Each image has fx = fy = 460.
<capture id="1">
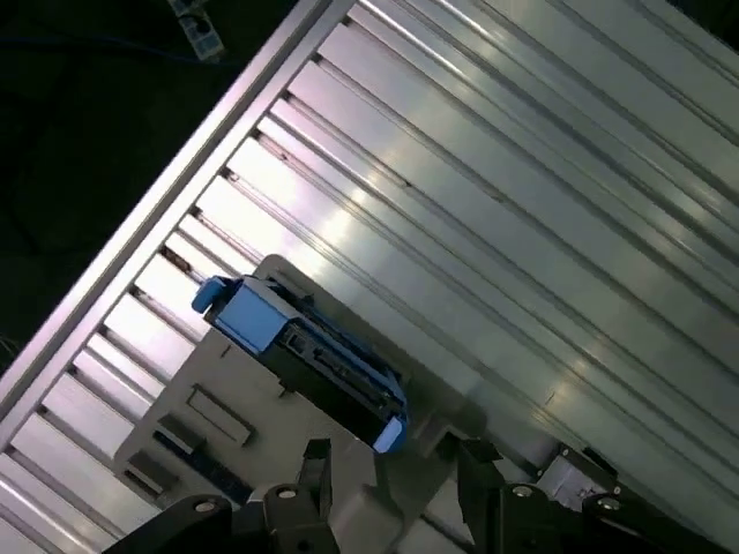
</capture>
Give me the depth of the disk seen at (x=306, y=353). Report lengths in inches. 8.3 in
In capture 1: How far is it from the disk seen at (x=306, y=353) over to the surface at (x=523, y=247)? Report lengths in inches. 9.1 in
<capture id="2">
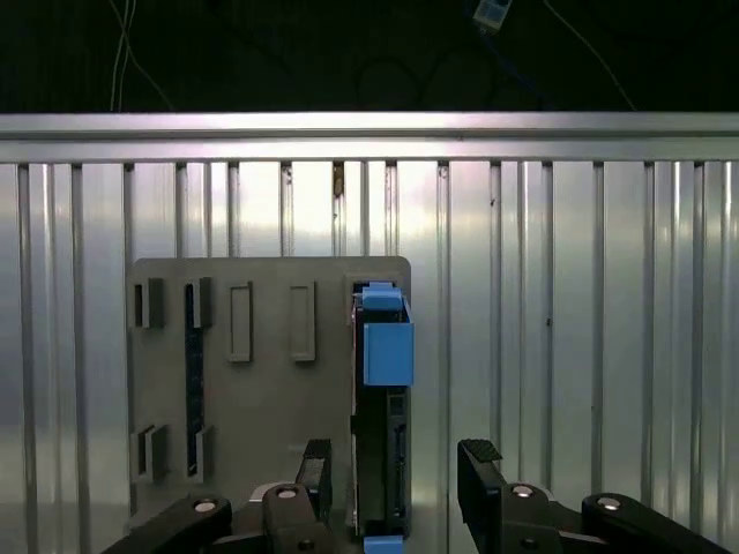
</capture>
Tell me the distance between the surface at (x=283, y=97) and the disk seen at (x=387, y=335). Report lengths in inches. 43.8 in
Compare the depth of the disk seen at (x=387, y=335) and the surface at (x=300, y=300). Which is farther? the surface at (x=300, y=300)
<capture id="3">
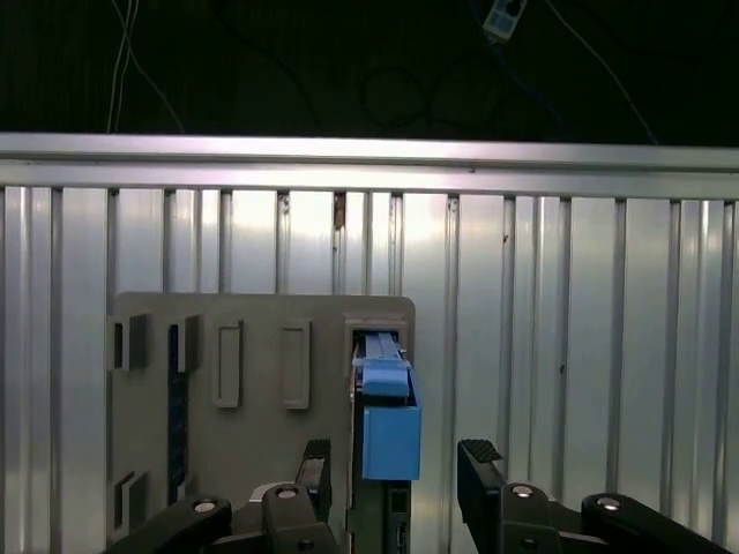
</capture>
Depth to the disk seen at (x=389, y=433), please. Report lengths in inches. 6.4 in
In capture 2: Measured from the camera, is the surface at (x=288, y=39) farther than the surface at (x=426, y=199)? yes
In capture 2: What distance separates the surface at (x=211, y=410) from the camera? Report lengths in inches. 13.5 in
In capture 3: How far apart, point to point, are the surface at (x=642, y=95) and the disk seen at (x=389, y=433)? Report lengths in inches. 51.6 in
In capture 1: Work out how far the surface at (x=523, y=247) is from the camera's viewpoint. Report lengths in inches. 14.6 in
